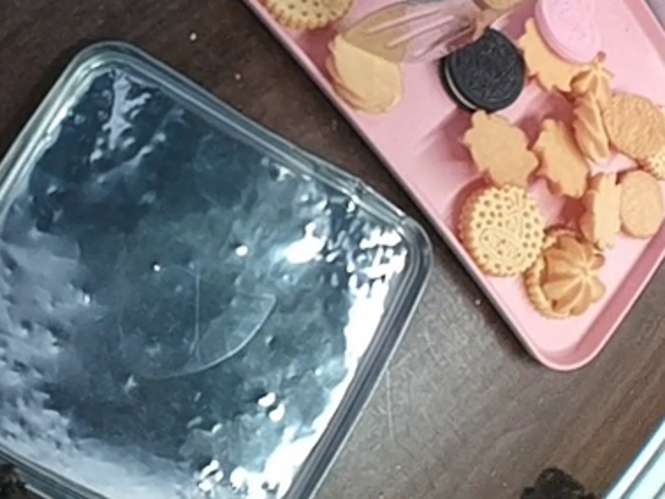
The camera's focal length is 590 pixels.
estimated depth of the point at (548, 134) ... 29 cm
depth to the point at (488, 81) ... 28 cm
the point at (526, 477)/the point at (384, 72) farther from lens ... the point at (526, 477)
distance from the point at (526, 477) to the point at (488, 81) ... 21 cm
